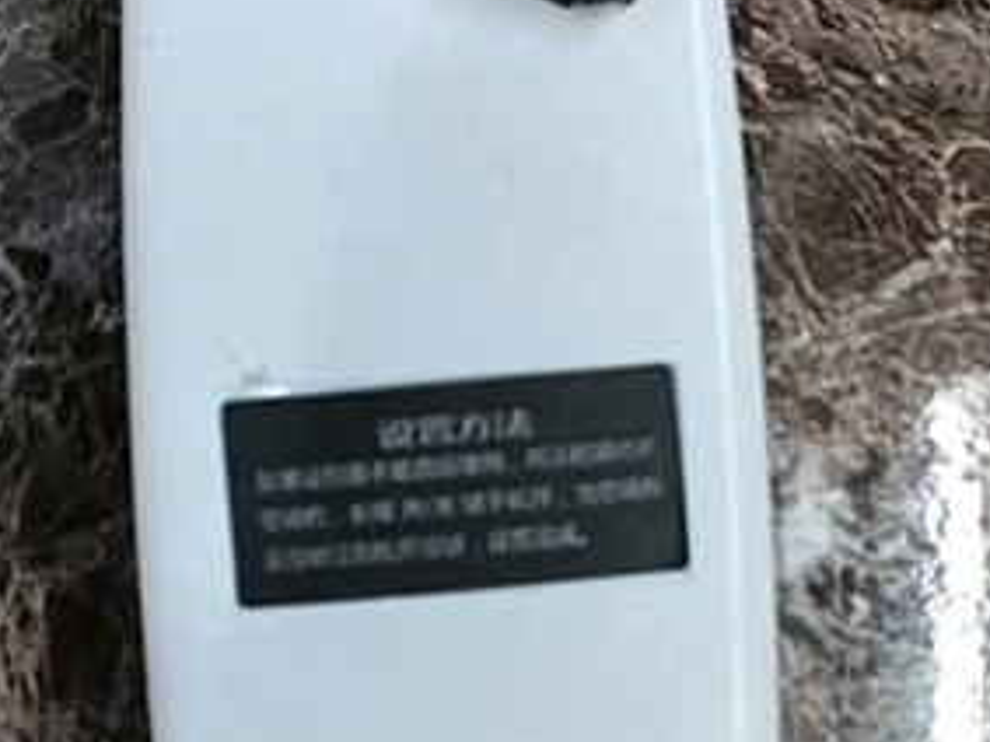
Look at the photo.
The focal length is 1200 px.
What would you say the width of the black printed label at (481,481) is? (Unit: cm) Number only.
1.6

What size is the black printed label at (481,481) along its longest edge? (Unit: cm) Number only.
3.6

